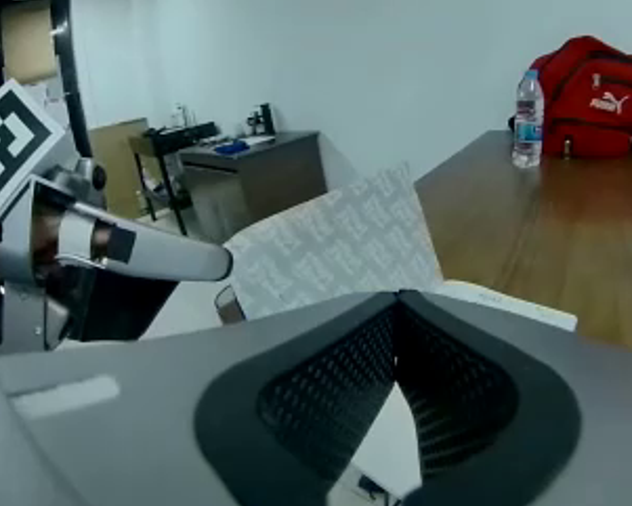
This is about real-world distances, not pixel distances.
Checking: how far is the spot at (116,129) from the spot at (345,47)? No need to be exact.
roughly 266 cm
What's the length of the vector from the spot at (148,143) to the spot at (559,76)? No need to be exact.
roughly 254 cm
What's the distance from my viewpoint to the spot at (217,93)? No need to be exact.
roughly 208 cm
Can you see whether the spot at (345,47) or the spot at (148,143) is farther from the camera?
the spot at (148,143)
Give the depth of the spot at (559,76) relative to the camera. No need to be exact.
roughly 52 cm
Find the distance between the spot at (460,135) and the camera. No need to be exact.
roughly 98 cm
What's the depth to the spot at (116,129)? No need to be exact.
roughly 281 cm
I want to know how far the spot at (217,93) is from the spot at (460,135). No need to be exact.
roughly 180 cm
